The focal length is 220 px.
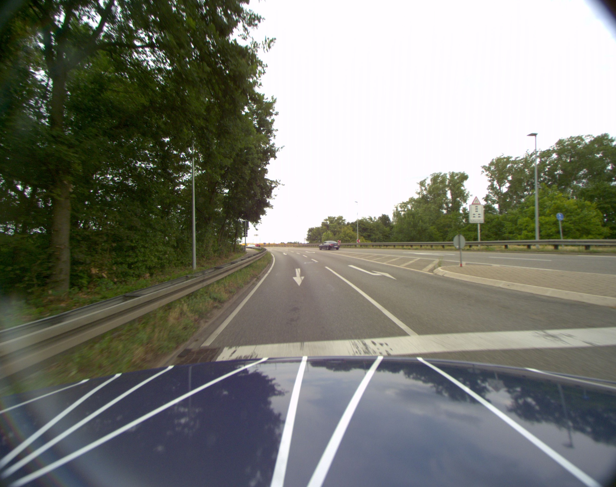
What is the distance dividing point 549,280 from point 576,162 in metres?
81.2

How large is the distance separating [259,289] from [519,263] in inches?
506

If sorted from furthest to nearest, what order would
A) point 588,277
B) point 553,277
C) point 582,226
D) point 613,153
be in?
point 613,153 → point 582,226 → point 588,277 → point 553,277

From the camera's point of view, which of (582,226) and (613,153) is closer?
(582,226)

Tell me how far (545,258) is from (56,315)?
20.3 meters

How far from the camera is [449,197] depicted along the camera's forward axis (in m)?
77.9

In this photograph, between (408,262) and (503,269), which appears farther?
(408,262)

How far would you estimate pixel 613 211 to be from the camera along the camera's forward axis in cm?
4757

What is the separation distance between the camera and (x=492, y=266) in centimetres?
1059

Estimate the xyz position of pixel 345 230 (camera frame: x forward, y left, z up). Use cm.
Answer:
(5221, -878, 303)

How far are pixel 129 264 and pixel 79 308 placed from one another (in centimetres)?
299

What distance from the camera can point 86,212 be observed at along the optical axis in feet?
22.8

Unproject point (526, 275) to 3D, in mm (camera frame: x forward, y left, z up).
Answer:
(7479, -7277, -1064)

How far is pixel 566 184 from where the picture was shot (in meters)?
59.1

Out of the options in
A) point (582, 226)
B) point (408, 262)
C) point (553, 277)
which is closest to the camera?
point (553, 277)

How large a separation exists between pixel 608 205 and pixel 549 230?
16.0 meters

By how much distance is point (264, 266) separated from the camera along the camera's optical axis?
1329 centimetres

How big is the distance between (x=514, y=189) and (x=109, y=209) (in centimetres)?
8524

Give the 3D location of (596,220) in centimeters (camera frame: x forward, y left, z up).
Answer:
(3893, -4976, 388)

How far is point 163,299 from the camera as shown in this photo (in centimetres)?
391

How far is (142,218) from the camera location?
9855mm

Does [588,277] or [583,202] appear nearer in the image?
[588,277]

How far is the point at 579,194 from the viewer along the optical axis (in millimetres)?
49801
